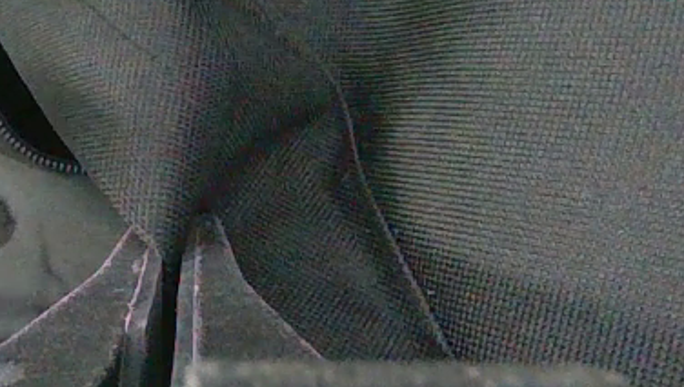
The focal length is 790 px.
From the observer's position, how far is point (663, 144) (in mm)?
137

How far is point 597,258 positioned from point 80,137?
0.09m

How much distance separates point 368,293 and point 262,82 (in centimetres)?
4.4

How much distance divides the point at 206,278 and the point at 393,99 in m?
0.07

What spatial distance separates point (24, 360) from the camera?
2.99 inches

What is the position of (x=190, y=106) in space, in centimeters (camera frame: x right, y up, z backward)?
(-2.8, 1.6, -14.1)

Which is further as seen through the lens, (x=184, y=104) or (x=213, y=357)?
(x=184, y=104)

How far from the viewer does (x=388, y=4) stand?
6.27 inches

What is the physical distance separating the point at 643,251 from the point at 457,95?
41 millimetres

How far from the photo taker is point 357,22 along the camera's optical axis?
161 millimetres

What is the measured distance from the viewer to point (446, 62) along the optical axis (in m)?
0.15

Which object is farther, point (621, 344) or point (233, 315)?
point (621, 344)

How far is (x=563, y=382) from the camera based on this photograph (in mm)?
36

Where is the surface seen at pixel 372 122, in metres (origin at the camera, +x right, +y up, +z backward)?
(0.005, 0.014, -0.160)

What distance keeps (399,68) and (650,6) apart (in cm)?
4.5

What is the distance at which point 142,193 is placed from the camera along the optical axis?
0.14 m

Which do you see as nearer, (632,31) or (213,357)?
(213,357)

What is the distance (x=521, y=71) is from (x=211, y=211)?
0.201ft

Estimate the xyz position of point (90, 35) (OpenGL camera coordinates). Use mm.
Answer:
(-50, 31, -149)

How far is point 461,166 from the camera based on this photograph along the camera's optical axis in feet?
0.50

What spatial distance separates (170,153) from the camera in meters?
0.14
